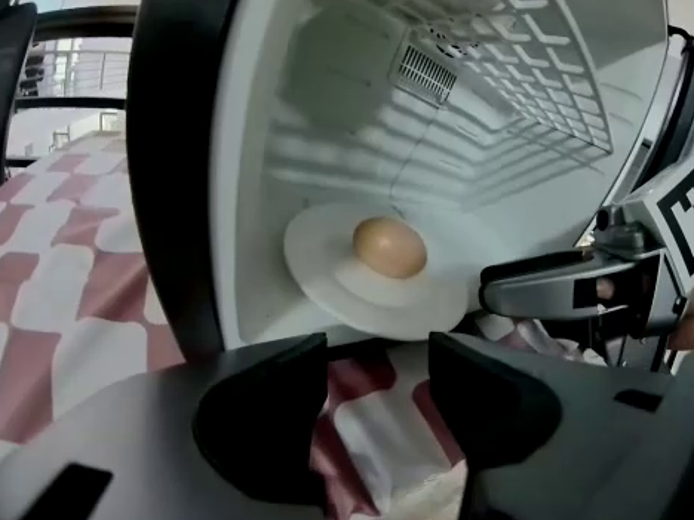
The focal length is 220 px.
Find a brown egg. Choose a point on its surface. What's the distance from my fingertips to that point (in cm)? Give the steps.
Where the fingertips would meet: at (396, 331), depth ≈ 11.0 cm
Brown egg: at (390, 248), depth ≈ 15.0 cm
Forward = object depth − fingertip depth = 15.0 − 11.0 = 4.0 cm
Right of the fingertips ≈ -0.2 cm
Down from the fingertips ≈ -4.0 cm
Distance = √(forward² + right² + down²) = √(4.0² + (-0.2)² + (-4.0)²) = 5.7 cm
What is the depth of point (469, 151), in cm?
35.1
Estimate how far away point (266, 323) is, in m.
0.102
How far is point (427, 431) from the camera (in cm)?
12.6
